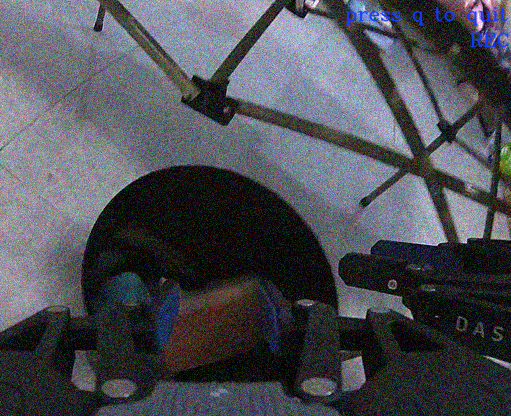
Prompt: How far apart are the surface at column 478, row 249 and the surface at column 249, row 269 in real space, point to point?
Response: 25.7 cm.

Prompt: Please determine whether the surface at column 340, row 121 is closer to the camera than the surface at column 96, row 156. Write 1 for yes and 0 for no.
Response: 0

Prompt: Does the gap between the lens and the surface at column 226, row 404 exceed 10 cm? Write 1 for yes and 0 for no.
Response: 0

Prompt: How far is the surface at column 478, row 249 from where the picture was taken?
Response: 16.6 cm.

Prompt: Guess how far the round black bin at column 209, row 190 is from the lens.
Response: 32.3 cm.

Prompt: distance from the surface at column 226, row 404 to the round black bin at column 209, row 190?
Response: 27.6 cm.

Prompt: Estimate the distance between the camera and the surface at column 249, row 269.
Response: 38.0 cm.

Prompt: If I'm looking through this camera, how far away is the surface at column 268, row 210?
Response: 33.5 cm.

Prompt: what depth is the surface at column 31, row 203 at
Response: 45.9 cm.

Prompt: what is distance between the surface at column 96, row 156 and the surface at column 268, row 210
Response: 38.4 cm.

